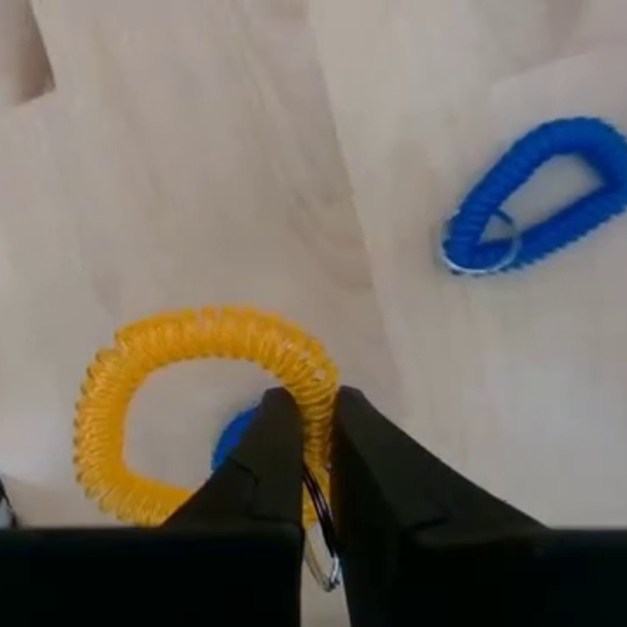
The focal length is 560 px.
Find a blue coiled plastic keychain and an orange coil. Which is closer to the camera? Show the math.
Blue coiled plastic keychain: pixel (584, 138), depth ≈ 15.8 cm
Orange coil: pixel (246, 333), depth ≈ 9.5 cm
Compare the depths: 9.5 < 15.8
Closer: orange coil
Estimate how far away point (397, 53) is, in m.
0.169
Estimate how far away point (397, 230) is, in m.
0.181
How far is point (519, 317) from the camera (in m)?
0.177
